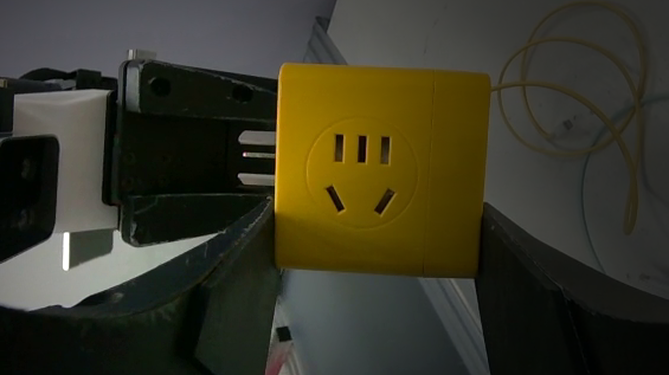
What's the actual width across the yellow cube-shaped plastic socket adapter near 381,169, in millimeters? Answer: 55 mm
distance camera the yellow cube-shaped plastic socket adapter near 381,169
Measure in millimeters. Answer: 122 mm
